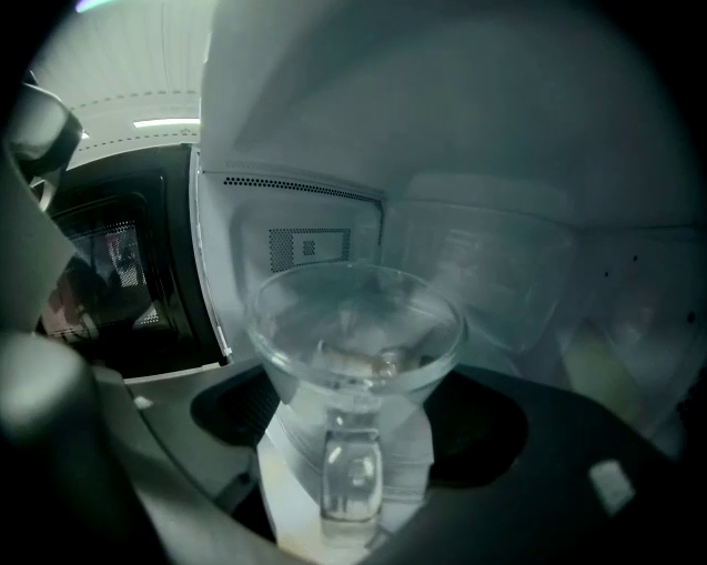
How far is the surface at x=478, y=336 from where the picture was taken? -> 198 mm
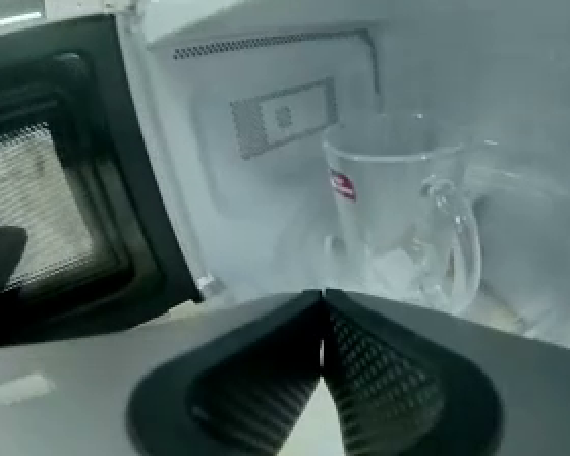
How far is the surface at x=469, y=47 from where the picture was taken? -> 223 mm
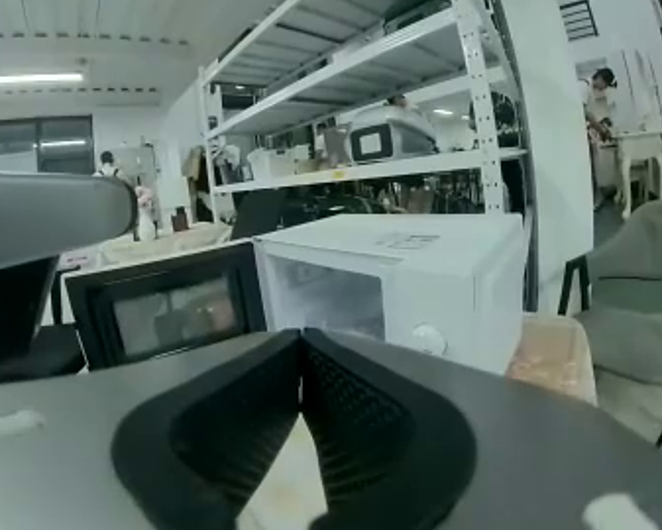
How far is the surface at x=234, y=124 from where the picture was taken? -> 1608 mm
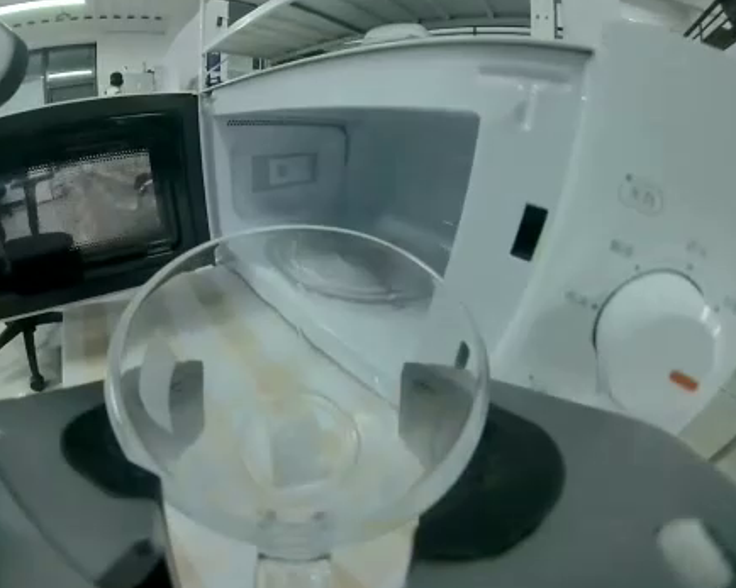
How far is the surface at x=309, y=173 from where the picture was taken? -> 396 mm
